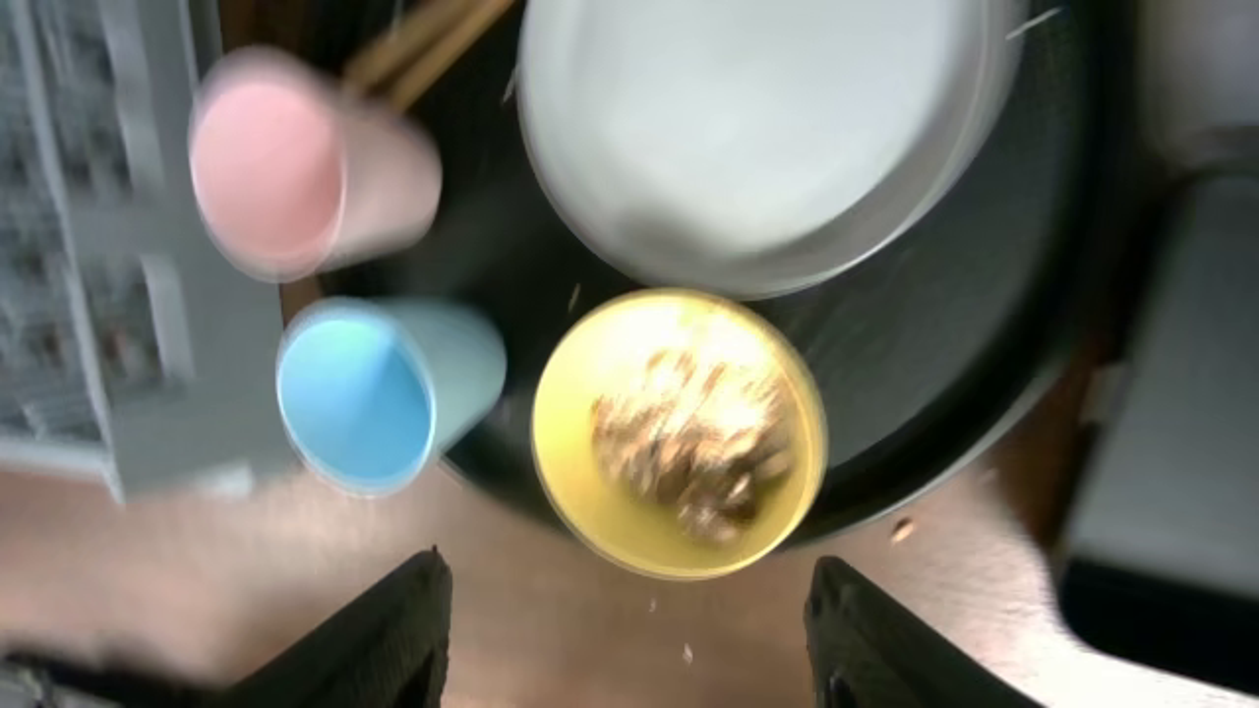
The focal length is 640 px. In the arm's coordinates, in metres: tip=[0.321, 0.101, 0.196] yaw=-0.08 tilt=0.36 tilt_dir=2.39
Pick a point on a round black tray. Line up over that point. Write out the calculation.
Round black tray: at (919, 333)
Spot straight below the gripper: (751, 346)
Offset right in the image ~ 0.070 m
Offset up in the image ~ 0.007 m
Image right, in the arm's axes = (cos(yaw), sin(yaw)) = (cos(-0.08), sin(-0.08)) = (0.997, -0.080)
Image up, in the arm's axes = (-sin(yaw), cos(yaw)) = (0.080, 0.997)
Move = offset right * image right + offset up * image up = 0.070 * (0.997, -0.080) + 0.007 * (0.080, 0.997) = (0.070, 0.001) m
New position = tip + move = (0.321, 0.101) + (0.070, 0.001) = (0.391, 0.102) m
Distance to move = sqrt(0.070**2 + 0.001**2) = 0.070 m
Lined up before the move (within 0.02 m)? 0.070 >= 0.02, so no
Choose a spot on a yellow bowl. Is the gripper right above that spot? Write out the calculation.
Yellow bowl: at (626, 528)
Spot straight below the gripper: (751, 346)
Offset right in the image ~ -0.050 m
Offset up in the image ~ -0.083 m
Image right, in the arm's axes = (cos(yaw), sin(yaw)) = (cos(-0.08), sin(-0.08)) = (0.997, -0.080)
Image up, in the arm's axes = (-sin(yaw), cos(yaw)) = (0.080, 0.997)
Move = offset right * image right + offset up * image up = -0.050 * (0.997, -0.080) + (-0.083) * (0.080, 0.997) = (-0.056, -0.079) m
New position = tip + move = (0.321, 0.101) + (-0.056, -0.079) = (0.265, 0.022) m
Distance to move = sqrt((-0.056)**2 + (-0.079)**2) = 0.097 m
Lined up (within 0.02 m)? 0.097 >= 0.02, so no
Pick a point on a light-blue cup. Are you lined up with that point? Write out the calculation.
Light-blue cup: at (390, 366)
Spot straight below the gripper: (751, 346)
Offset right in the image ~ -0.165 m
Offset up in the image ~ -0.016 m
Image right, in the arm's axes = (cos(yaw), sin(yaw)) = (cos(-0.08), sin(-0.08)) = (0.997, -0.080)
Image up, in the arm's axes = (-sin(yaw), cos(yaw)) = (0.080, 0.997)
Move = offset right * image right + offset up * image up = -0.165 * (0.997, -0.080) + (-0.016) * (0.080, 0.997) = (-0.166, -0.003) m
New position = tip + move = (0.321, 0.101) + (-0.166, -0.003) = (0.155, 0.098) m
Distance to move = sqrt((-0.166)**2 + (-0.003)**2) = 0.166 m
Lined up (within 0.02 m)? 0.166 >= 0.02, so no
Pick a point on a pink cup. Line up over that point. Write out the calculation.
Pink cup: at (317, 174)
Spot straight below the gripper: (751, 346)
Offset right in the image ~ -0.196 m
Offset up in the image ~ 0.073 m
Image right, in the arm's axes = (cos(yaw), sin(yaw)) = (cos(-0.08), sin(-0.08)) = (0.997, -0.080)
Image up, in the arm's axes = (-sin(yaw), cos(yaw)) = (0.080, 0.997)
Move = offset right * image right + offset up * image up = -0.196 * (0.997, -0.080) + 0.073 * (0.080, 0.997) = (-0.190, 0.088) m
New position = tip + move = (0.321, 0.101) + (-0.190, 0.088) = (0.131, 0.189) m
Distance to move = sqrt((-0.190)**2 + 0.088**2) = 0.209 m
Lined up before the move (within 0.02 m)? 0.209 >= 0.02, so no
